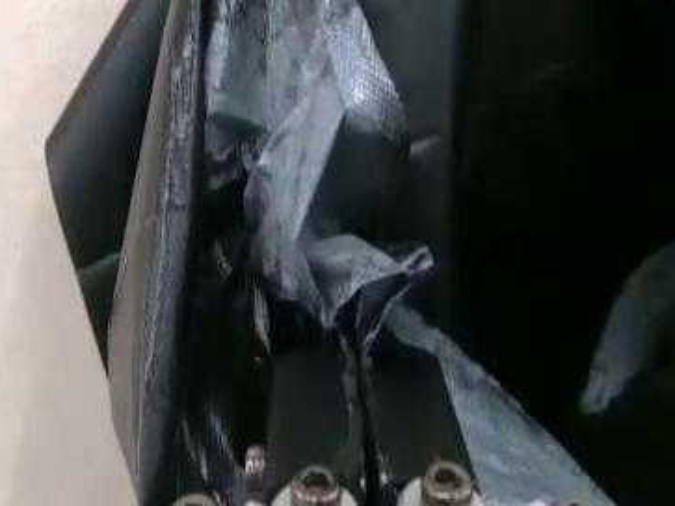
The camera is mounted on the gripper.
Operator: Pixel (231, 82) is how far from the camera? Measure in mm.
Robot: About 129 mm
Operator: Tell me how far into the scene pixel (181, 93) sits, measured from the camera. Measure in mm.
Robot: About 124 mm
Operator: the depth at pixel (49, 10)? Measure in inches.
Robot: About 7.5 in
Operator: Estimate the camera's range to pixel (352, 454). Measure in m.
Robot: About 0.100 m
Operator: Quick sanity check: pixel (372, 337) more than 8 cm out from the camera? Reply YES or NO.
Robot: YES
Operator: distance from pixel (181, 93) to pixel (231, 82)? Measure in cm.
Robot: About 1.1 cm
